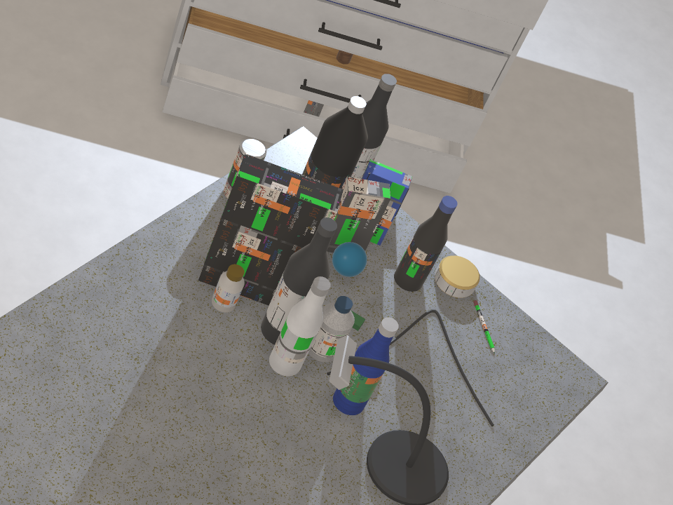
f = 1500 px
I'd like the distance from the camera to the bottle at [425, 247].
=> approx. 2.82 metres
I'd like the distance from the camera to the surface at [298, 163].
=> approx. 3.05 metres
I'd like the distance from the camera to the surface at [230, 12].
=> approx. 3.79 metres
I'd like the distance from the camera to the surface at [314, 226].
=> approx. 2.61 metres
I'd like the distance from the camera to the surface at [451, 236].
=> approx. 3.97 metres
